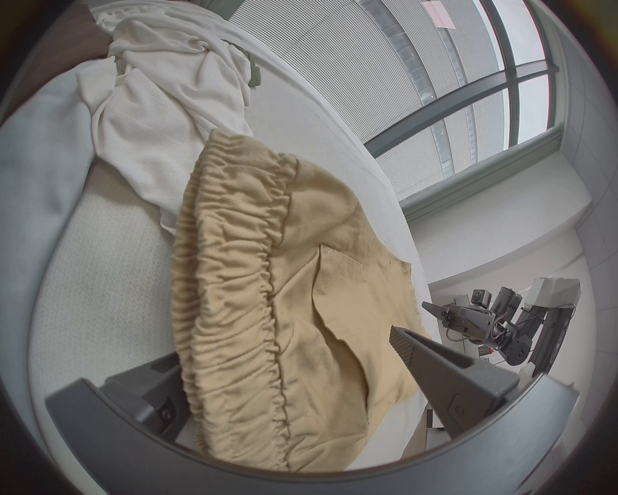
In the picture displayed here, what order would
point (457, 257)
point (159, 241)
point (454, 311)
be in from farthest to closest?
1. point (457, 257)
2. point (454, 311)
3. point (159, 241)

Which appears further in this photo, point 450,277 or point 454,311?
point 450,277

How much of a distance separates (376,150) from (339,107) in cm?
44.2

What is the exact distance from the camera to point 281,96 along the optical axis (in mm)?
257

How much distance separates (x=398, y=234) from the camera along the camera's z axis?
551 mm

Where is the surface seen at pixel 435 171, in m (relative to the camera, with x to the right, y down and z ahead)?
(1.256, -0.751, 1.314)

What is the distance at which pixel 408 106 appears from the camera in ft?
2.96

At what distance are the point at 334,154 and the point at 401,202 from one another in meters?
1.58

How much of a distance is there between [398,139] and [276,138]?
133.0cm

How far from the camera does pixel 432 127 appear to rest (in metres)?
0.93

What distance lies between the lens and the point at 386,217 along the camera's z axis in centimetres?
49.3

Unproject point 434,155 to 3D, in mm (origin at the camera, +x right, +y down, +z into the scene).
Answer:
(1135, -833, 1154)

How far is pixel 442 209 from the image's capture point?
153.8cm

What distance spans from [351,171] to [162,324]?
1.396 ft

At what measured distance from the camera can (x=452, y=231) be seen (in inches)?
57.40

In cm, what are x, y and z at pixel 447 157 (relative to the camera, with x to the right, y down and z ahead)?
(130.4, -84.6, 115.1)

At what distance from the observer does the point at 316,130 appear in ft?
1.03

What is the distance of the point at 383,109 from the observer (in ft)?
3.10

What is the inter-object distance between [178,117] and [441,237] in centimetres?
212.7

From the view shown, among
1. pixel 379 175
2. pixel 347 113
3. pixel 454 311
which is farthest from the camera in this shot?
pixel 347 113

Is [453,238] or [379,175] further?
[453,238]

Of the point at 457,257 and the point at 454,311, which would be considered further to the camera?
the point at 457,257

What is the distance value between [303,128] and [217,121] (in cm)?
22.9
